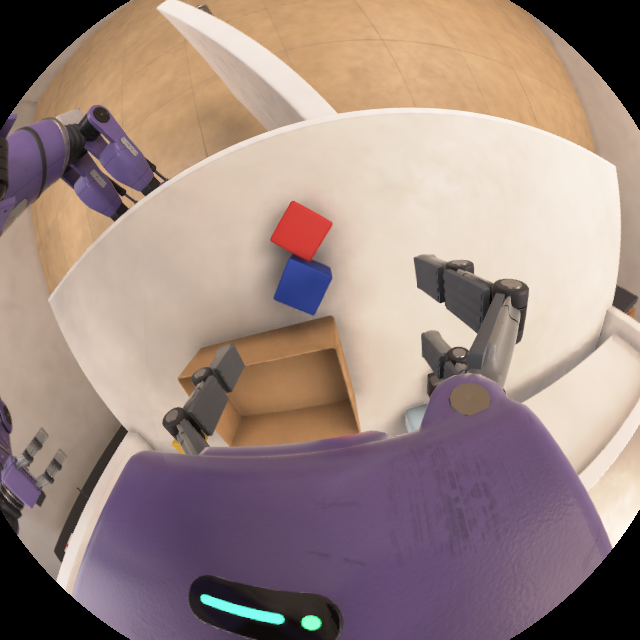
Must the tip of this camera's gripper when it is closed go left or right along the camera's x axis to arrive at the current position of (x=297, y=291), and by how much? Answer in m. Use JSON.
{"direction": "left", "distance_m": 0.028}

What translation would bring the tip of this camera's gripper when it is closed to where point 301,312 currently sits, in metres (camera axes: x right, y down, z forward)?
(-0.029, -0.020, 0.152)

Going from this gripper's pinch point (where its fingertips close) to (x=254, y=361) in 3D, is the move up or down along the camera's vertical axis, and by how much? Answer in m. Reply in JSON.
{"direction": "down", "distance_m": 0.037}

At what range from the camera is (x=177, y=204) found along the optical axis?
0.231 meters

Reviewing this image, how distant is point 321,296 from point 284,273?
46mm

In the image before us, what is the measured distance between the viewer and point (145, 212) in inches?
9.09

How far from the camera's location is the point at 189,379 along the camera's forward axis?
27.6 centimetres

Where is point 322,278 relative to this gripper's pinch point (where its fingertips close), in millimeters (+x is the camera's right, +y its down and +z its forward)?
(-1, -52, 82)

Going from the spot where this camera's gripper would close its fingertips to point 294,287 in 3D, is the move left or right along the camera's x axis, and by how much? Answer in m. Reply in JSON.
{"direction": "left", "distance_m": 0.031}

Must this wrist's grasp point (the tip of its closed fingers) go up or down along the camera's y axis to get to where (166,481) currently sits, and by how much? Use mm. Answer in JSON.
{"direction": "down", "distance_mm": 20}

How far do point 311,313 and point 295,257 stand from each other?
64mm

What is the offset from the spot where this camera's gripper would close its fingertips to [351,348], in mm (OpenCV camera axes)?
(42, 32, 176)

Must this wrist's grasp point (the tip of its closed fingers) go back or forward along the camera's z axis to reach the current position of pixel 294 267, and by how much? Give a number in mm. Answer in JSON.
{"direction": "forward", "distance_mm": 77}

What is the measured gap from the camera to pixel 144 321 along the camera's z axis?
305 mm

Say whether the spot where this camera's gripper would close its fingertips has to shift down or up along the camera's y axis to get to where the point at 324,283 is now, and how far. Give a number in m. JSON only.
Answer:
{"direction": "up", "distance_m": 0.047}

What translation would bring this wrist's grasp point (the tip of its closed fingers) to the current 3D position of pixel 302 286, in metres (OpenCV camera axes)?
(-0.022, -0.045, 0.086)

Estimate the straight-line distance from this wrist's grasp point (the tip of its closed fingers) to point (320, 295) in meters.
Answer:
0.097

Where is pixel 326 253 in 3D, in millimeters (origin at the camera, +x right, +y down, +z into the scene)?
(8, -81, 266)

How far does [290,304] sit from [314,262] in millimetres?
57

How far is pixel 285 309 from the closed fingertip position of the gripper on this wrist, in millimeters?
160
